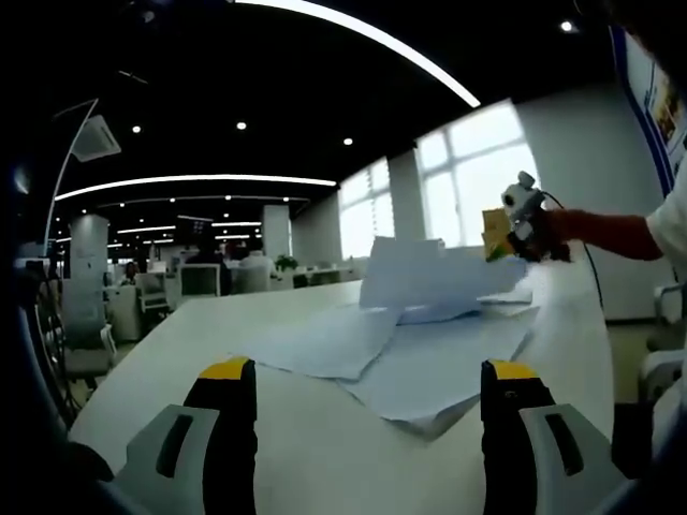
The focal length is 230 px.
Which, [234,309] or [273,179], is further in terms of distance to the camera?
[273,179]

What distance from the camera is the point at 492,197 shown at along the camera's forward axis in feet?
7.732

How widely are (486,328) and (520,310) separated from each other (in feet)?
0.388

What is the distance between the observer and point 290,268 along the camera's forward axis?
3636 millimetres

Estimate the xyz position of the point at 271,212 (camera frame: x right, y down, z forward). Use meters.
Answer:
(-2.479, -1.213, 5.565)

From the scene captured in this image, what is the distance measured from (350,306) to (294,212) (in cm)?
625.4

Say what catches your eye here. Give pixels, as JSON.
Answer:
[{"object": "sleeve", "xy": [670, 221]}]

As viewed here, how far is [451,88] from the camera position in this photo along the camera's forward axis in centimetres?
171.5

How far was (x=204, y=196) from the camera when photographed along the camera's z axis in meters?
4.168

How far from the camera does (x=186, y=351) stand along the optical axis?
244 millimetres

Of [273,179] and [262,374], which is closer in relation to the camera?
[262,374]

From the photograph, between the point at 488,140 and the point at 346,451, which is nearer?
the point at 346,451

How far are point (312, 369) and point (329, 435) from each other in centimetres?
11.1

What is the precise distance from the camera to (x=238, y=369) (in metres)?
0.081

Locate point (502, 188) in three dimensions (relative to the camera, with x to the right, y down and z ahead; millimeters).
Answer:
(1634, -832, 2223)

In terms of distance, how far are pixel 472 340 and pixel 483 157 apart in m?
2.856

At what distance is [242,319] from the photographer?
0.468 m

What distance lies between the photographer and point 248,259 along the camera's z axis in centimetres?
240.6
